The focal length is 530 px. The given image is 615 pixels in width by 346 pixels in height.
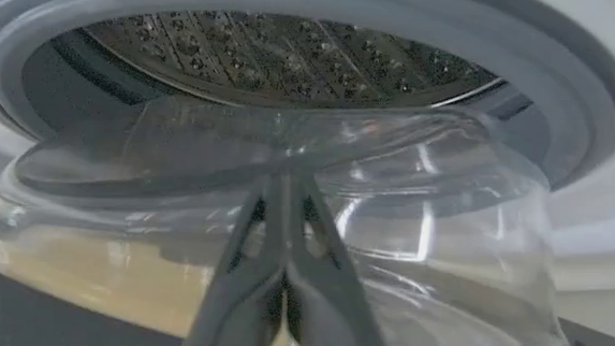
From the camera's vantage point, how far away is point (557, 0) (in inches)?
6.07

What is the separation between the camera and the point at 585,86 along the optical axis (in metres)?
0.199

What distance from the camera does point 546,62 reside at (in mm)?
186

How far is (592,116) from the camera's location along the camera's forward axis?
0.724ft

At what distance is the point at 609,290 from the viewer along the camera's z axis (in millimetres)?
538
